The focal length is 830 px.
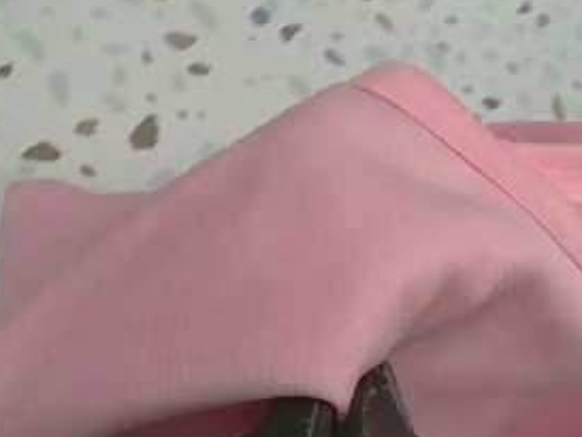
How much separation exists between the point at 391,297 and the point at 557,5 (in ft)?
2.200

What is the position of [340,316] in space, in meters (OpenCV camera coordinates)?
(0.008, 0.015, 0.129)

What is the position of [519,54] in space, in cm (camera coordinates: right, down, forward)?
(18.9, -13.6, 67.4)

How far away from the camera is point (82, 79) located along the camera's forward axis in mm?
463

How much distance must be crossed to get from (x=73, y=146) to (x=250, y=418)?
34.2cm

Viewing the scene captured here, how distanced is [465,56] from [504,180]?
491 millimetres

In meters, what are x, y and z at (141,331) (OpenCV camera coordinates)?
(-0.024, 0.019, 0.141)

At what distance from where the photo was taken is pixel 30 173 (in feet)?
1.410

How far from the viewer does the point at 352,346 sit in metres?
0.125

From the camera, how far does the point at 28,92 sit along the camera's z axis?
0.446m

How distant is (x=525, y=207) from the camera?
0.548 feet

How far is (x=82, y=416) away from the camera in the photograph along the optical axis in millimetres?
136

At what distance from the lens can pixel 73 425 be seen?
0.137 m

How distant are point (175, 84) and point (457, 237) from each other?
14.47 inches

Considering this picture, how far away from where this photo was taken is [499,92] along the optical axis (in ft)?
2.104

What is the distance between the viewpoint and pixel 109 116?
1.519 feet

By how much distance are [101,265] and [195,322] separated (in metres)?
0.027
